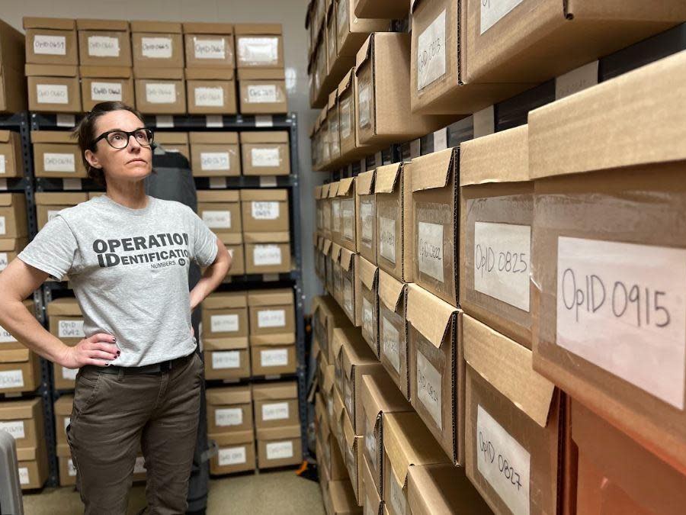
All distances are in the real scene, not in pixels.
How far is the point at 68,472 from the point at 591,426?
2689 millimetres

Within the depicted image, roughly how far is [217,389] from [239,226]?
2.77ft

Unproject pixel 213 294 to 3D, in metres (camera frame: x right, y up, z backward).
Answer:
(-0.67, -0.19, -2.44)

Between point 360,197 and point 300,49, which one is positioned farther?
point 300,49

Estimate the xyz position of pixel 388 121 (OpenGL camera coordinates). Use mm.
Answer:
(96, 288, -1016)

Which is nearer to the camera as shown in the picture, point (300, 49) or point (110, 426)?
point (110, 426)

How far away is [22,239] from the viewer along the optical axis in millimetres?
2285

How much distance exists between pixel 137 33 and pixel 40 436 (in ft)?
6.56

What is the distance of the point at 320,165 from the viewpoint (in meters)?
2.21

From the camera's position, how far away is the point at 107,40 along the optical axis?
2219 millimetres

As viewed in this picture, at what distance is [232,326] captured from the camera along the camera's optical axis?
2403mm

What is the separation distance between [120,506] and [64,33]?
2.03 m

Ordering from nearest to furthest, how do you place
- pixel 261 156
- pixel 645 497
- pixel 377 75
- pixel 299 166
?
pixel 645 497, pixel 377 75, pixel 261 156, pixel 299 166

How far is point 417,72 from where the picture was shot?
0.83m

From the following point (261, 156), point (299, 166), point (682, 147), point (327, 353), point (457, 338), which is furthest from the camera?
point (299, 166)

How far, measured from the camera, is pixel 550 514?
45cm

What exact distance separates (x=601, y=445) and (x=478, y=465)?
0.28 meters

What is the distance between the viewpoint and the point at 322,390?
7.28ft

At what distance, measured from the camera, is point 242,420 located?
2460 millimetres

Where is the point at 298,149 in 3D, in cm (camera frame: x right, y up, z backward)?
(-25, 61, -270)

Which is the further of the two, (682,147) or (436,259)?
(436,259)

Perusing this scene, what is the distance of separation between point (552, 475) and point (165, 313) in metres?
1.21

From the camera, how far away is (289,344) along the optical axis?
8.11 ft
